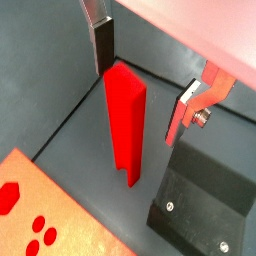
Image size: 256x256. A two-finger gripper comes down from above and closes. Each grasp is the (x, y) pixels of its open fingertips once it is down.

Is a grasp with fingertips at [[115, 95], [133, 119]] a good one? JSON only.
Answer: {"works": false, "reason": "too_narrow"}

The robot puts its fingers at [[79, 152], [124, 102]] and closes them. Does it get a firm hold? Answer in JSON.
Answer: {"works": false, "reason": "finger_hits_object"}

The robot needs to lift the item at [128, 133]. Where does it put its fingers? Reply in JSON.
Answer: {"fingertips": [[85, 104], [164, 109]]}

